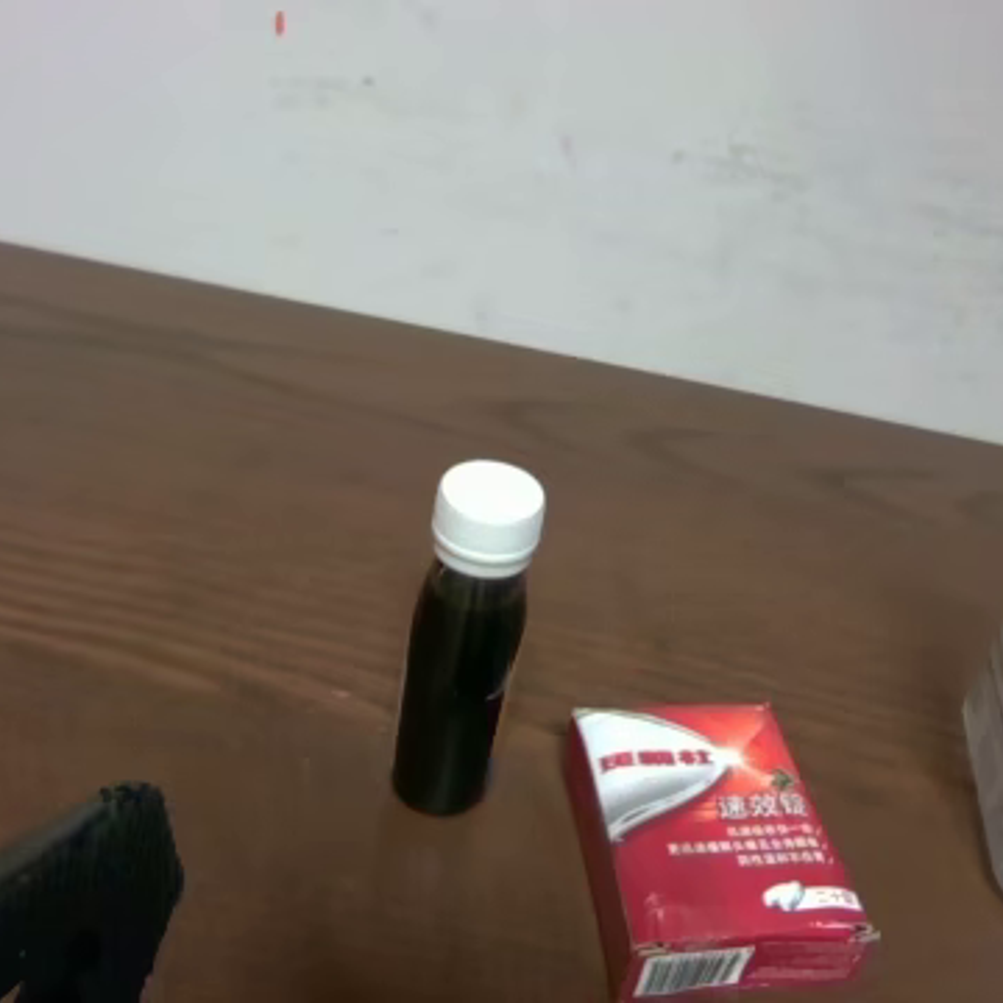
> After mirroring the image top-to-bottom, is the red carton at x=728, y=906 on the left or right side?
right
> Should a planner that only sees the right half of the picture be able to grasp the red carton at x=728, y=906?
yes
